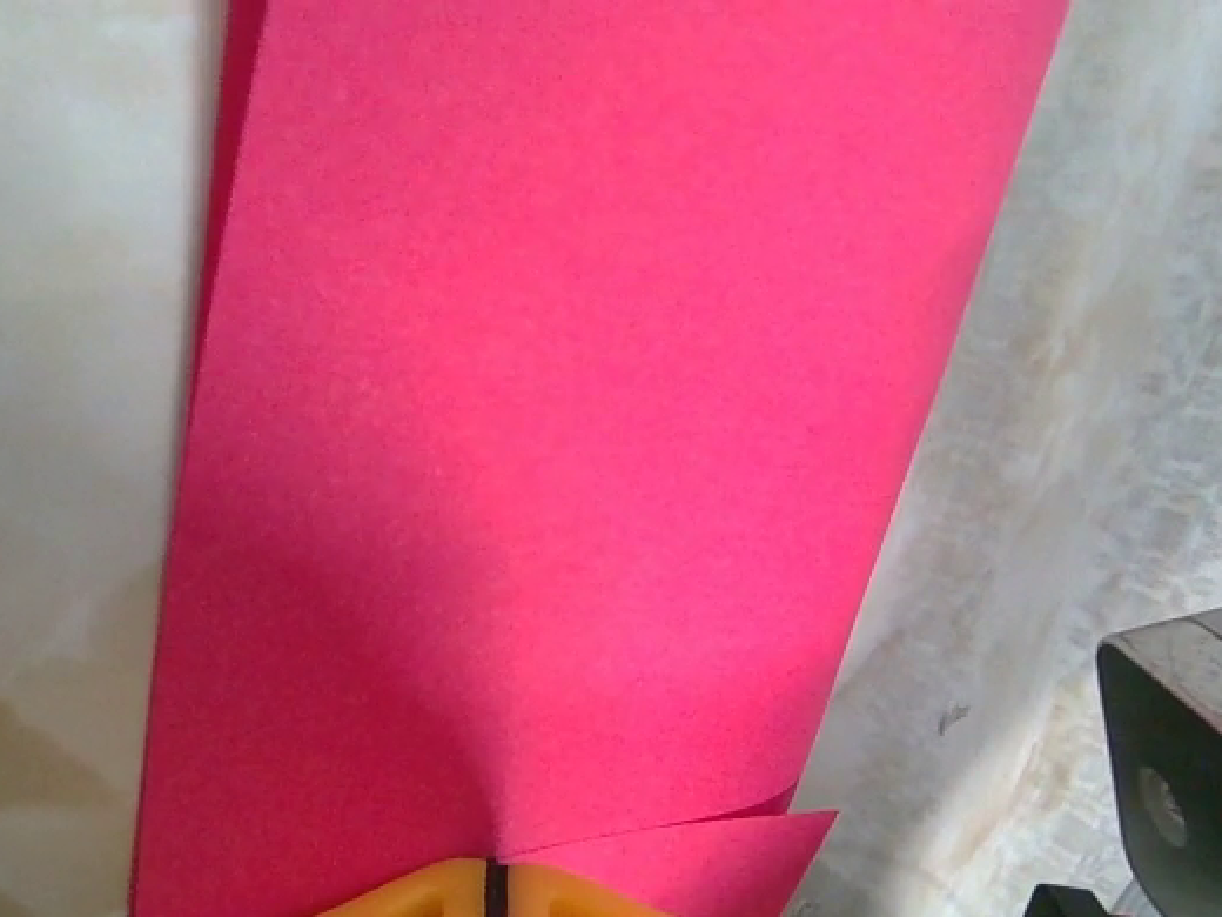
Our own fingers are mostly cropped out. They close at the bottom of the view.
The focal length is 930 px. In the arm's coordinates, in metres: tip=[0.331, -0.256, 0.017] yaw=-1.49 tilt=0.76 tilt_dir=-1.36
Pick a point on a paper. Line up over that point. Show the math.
Paper: at (586, 304)
Where the gripper would land: (476, 894)
Error right in the image ~ 0.006 m
Error up in the image ~ 0.059 m
Image right, in the arm's axes = (cos(yaw), sin(yaw)) = (cos(-1.49), sin(-1.49)) = (0.081, -0.997)
Image up, in the arm's axes = (-sin(yaw), cos(yaw)) = (0.997, 0.081)
Move = error right * image right + error up * image up = 0.006 * (0.081, -0.997) + 0.059 * (0.997, 0.081) = (0.059, -0.001) m
Goal = tip + move = (0.331, -0.256) + (0.059, -0.001) = (0.390, -0.257) m
Distance to move = sqrt(0.059**2 + (-0.001)**2) = 0.059 m
Already lined up (within 0.02 m)? 0.059 >= 0.02, so no
